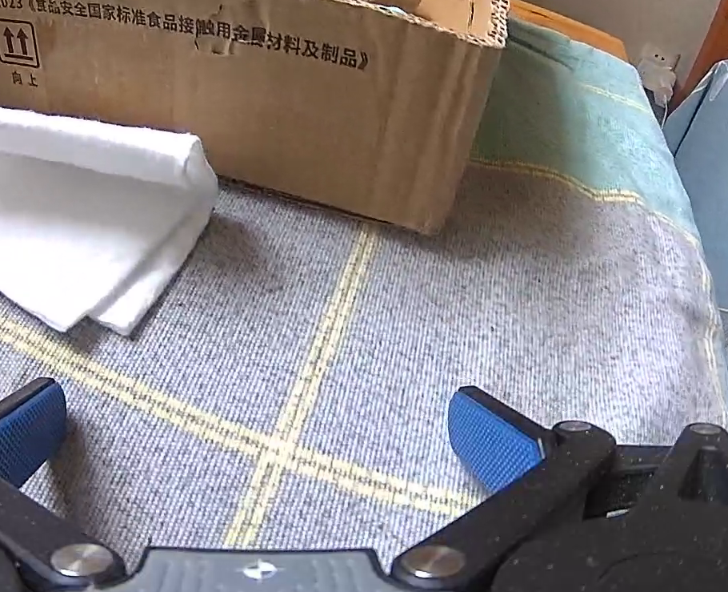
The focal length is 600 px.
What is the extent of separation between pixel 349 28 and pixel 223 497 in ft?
0.421

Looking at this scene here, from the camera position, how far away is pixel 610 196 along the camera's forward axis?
24.9 cm

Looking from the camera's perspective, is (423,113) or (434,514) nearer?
(434,514)

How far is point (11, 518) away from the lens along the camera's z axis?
0.058 metres

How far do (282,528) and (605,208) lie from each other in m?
0.187

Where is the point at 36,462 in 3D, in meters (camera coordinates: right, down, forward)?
(-0.065, 0.036, 0.106)

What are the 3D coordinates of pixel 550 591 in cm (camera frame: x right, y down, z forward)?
(2.0, 3.0, 5.4)

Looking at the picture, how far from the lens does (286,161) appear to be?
0.630 ft

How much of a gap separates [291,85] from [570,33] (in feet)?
1.028

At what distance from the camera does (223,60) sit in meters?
0.167

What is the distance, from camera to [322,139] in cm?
18.3

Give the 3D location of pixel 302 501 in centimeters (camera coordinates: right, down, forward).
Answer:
(-1.4, 5.1, 14.3)

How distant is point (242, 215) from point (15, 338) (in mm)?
88

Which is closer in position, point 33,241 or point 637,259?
point 33,241

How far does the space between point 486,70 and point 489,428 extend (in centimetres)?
9.6

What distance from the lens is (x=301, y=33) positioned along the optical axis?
0.515 feet

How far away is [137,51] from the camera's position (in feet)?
0.557

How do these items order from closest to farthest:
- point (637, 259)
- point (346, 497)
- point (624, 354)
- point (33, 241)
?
point (346, 497), point (33, 241), point (624, 354), point (637, 259)

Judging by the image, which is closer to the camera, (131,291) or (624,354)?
(131,291)

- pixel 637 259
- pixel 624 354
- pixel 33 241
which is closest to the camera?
pixel 33 241

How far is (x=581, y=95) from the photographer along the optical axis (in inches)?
12.49

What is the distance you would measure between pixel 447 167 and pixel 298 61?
55 mm

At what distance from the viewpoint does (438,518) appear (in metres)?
0.145
